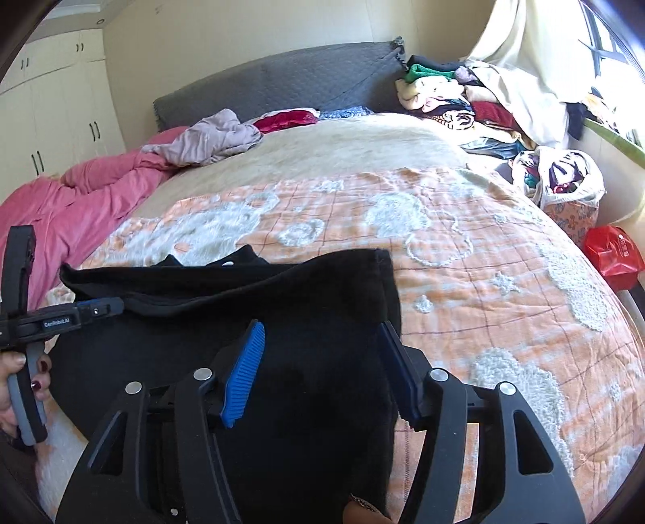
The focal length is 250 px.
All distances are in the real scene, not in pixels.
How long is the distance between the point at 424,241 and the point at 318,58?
1.870m

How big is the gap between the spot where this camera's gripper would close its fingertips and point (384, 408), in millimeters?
61

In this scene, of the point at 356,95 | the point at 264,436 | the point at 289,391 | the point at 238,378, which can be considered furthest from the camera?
the point at 356,95

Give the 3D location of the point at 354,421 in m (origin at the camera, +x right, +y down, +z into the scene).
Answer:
(0.020, 0.092, 0.124)

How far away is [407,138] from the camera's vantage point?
70.3 cm

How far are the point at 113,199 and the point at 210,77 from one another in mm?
1648

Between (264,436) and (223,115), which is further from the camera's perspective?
(223,115)

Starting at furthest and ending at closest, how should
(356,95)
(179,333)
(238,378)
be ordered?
1. (356,95)
2. (179,333)
3. (238,378)

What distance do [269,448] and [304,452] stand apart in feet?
0.073

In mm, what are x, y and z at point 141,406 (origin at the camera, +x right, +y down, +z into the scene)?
(-54, 43, 51)

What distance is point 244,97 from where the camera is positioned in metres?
1.552

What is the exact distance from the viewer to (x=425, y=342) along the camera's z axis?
17.3 cm

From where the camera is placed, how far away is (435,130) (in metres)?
0.843

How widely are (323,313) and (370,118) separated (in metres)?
1.367

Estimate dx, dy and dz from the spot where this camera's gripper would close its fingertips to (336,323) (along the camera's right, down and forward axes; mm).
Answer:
(10, 7, 51)

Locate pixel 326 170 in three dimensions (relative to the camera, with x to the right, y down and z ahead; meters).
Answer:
(0.013, -0.216, 0.543)

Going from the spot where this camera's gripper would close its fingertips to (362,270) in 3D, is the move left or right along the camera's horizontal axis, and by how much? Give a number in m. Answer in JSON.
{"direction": "right", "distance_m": 0.031}

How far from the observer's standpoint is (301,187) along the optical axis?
0.473 m

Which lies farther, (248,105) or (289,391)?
(248,105)

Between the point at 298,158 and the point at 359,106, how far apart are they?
1236 mm

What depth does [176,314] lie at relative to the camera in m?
0.211

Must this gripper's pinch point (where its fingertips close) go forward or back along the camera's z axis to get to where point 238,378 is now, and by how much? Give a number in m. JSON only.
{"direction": "back", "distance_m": 0.051}

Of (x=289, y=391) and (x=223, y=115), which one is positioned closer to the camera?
(x=289, y=391)

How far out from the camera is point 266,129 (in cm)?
132.6

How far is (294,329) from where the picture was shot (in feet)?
0.603

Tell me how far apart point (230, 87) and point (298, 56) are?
0.587m

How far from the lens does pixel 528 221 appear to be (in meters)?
0.266
